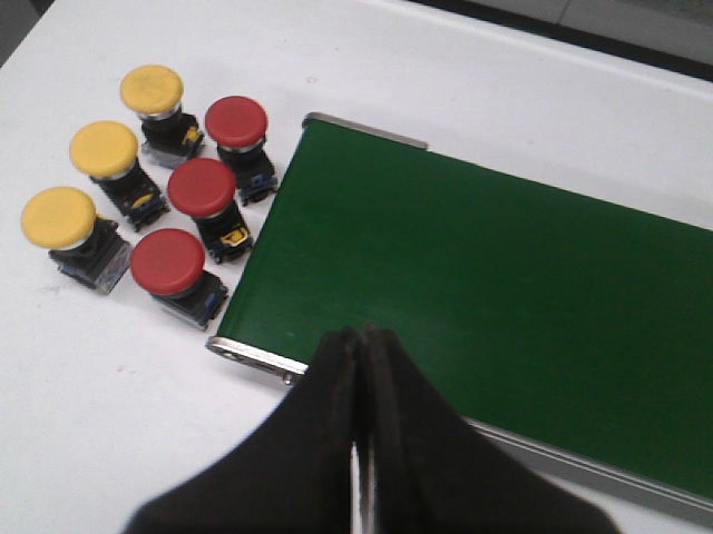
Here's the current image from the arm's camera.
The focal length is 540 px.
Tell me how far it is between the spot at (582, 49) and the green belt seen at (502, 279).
27.6 cm
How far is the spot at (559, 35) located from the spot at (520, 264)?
27.4 cm
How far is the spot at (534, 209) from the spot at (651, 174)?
15.8 cm
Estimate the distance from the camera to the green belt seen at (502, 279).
30.5 cm
